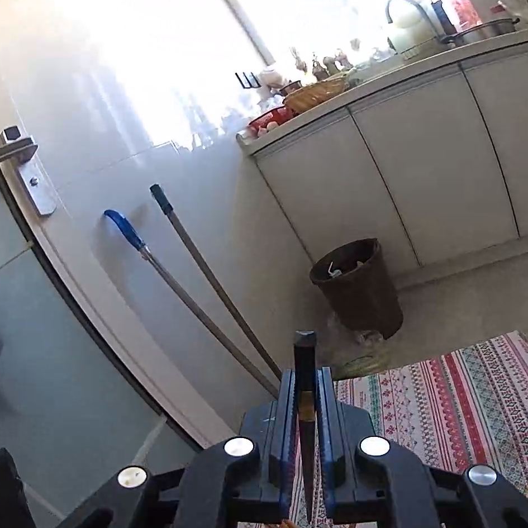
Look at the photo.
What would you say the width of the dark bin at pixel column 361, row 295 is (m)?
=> ~0.216 meters.
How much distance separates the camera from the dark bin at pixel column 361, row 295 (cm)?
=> ~106.6 centimeters.
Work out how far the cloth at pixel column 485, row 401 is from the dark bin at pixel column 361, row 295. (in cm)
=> ~63.6 centimeters.
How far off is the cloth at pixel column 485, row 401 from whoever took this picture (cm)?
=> ~45.9 centimeters.
